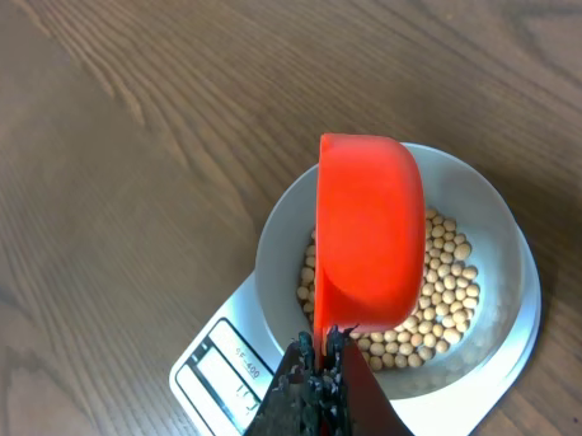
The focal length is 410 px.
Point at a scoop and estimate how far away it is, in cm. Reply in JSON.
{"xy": [369, 186], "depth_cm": 10.4}
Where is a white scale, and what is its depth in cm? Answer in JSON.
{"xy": [221, 374], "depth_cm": 25.8}
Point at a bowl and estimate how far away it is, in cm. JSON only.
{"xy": [459, 192], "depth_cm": 19.8}
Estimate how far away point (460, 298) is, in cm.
20.4
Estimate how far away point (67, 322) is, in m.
0.331
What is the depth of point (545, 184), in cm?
25.5
